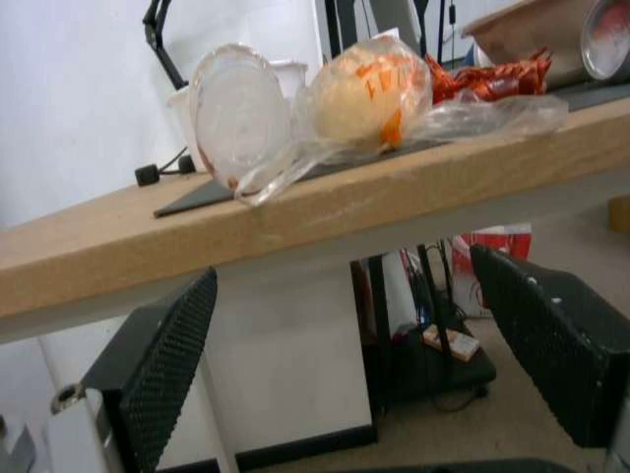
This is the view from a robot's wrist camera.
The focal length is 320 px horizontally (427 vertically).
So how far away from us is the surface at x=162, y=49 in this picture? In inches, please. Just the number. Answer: 27
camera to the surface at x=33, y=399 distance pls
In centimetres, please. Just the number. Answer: 85
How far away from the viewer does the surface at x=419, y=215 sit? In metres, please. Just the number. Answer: 0.17
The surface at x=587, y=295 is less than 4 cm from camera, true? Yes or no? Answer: no
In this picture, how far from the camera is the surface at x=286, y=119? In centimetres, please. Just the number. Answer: 19
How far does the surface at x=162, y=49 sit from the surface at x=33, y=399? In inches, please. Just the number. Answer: 31
